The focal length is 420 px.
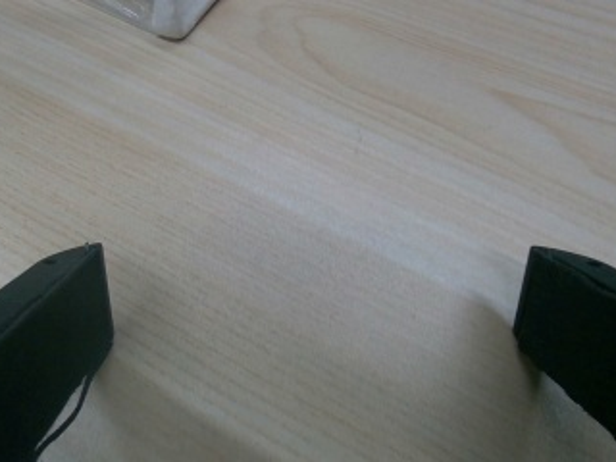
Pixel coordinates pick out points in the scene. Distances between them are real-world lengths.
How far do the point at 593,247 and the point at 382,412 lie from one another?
0.235 feet

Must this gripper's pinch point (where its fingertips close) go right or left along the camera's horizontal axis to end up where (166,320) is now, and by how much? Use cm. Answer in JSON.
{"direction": "left", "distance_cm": 3.3}

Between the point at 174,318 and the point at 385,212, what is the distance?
61 mm

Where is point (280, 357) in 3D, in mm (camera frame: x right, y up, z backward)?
(-7, -29, -95)

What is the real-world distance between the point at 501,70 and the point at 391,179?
0.06 m

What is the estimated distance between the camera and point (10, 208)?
107 millimetres

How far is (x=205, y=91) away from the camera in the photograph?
0.13m

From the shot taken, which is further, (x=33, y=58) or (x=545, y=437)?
(x=33, y=58)

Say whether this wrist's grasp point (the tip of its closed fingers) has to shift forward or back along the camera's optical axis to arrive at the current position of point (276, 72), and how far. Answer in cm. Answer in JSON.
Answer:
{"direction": "forward", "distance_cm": 2.3}

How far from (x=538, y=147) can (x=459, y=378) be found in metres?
0.07

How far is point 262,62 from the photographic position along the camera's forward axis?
0.450ft

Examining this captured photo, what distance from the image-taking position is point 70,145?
117 mm

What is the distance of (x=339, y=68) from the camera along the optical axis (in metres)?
0.14

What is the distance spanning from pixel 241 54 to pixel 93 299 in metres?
0.10

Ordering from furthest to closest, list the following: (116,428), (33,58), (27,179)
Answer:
(33,58), (27,179), (116,428)

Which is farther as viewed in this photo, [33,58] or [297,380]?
[33,58]

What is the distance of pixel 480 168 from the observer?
0.12 m

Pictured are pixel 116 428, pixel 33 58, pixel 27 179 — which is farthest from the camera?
pixel 33 58

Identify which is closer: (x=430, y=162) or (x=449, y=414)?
(x=449, y=414)

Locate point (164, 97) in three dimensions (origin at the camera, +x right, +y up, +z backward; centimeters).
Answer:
(-4.5, 4.2, -12.8)

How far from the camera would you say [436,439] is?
0.297 feet

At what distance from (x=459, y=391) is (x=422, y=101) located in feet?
0.28

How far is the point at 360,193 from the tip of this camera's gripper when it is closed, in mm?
23

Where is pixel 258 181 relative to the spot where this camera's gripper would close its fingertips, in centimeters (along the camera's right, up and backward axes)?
(-1.4, 2.0, -0.4)

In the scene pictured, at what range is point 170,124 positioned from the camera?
0.12 meters

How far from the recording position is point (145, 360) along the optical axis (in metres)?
0.09

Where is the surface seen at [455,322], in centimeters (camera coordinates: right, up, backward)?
(3.5, -2.2, -10.2)
